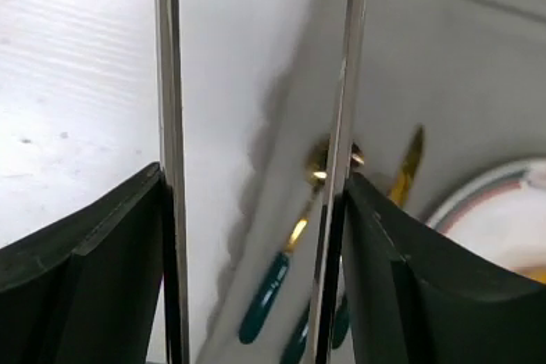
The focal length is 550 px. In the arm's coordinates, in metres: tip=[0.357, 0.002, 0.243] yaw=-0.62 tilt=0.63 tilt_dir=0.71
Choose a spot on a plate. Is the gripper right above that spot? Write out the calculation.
Plate: at (539, 218)
Spot straight below the gripper: (210, 50)
Offset right in the picture: about 0.259 m
Offset up in the picture: about -0.139 m
Picture right, in the arm's axes = (cos(yaw), sin(yaw)) = (cos(-0.62), sin(-0.62)) = (0.814, -0.581)
Picture up, in the arm's axes = (-sin(yaw), cos(yaw)) = (0.581, 0.814)
Move = offset right * picture right + offset up * picture up = 0.259 * (0.814, -0.581) + (-0.139) * (0.581, 0.814) = (0.130, -0.264) m
Goal = tip + move = (0.357, 0.002) + (0.130, -0.264) = (0.487, -0.262) m
Distance to move = sqrt(0.130^2 + (-0.264)^2) = 0.294 m
Lined up (within 0.02 m)? 0.294 >= 0.02, so no
